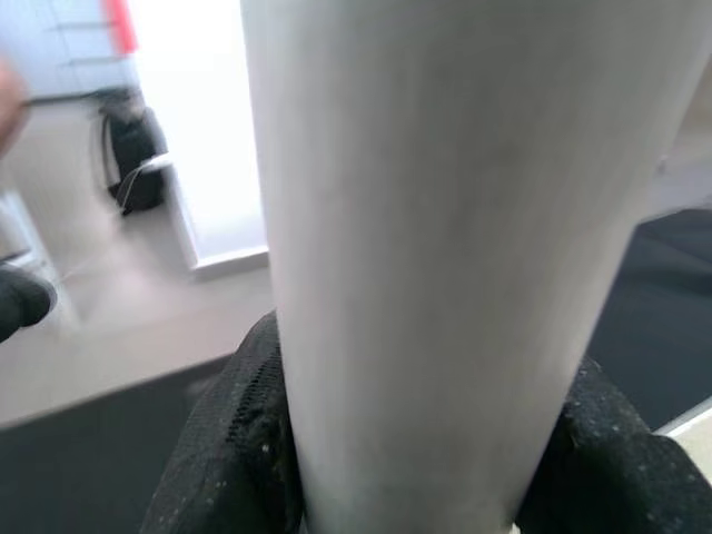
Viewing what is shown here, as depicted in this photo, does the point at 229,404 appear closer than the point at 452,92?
No

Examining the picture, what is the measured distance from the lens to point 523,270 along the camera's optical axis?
0.157ft

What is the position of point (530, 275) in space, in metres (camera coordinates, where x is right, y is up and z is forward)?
(0.018, -0.001, 0.048)

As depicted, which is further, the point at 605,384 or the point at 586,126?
the point at 605,384

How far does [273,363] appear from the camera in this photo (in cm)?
6.7

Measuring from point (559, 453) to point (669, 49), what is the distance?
4.9 cm

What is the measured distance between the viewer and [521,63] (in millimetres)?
38

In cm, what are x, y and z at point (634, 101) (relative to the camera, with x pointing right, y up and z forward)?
(2.5, 1.5, 4.1)

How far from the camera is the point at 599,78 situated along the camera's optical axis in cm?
3.9

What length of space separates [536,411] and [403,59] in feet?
0.135

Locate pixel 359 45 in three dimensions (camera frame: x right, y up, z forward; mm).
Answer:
(0, 19, 38)

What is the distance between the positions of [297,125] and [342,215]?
1.0cm

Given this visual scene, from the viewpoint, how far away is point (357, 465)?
2.12 inches

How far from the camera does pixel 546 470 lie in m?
0.061

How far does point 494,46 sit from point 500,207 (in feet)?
0.047

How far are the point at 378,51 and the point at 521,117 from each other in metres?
0.014

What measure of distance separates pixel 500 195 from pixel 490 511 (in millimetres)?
42

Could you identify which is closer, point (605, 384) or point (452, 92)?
point (452, 92)

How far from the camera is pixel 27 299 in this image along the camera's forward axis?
133 mm

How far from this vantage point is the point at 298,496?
64 millimetres

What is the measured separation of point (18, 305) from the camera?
128mm
